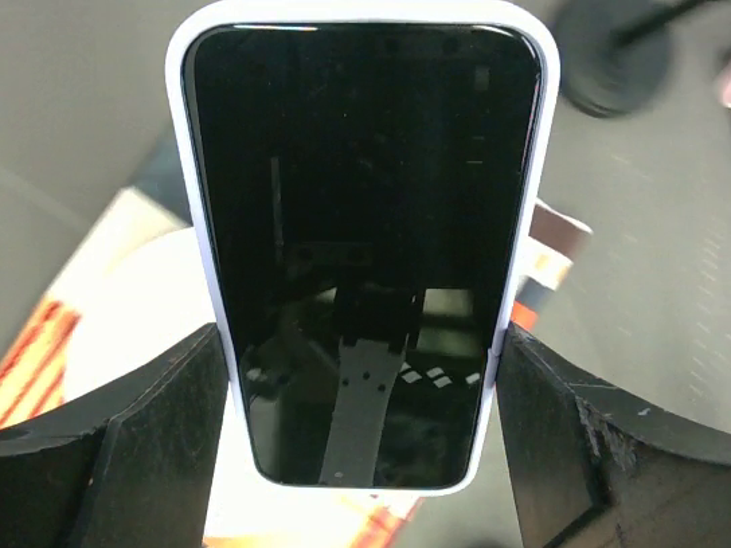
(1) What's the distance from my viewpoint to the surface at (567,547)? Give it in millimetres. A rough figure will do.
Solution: 93
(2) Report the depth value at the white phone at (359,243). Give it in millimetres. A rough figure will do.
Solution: 122
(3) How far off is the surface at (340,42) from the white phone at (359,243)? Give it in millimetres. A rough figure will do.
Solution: 44
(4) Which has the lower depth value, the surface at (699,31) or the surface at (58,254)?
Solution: surface at (58,254)
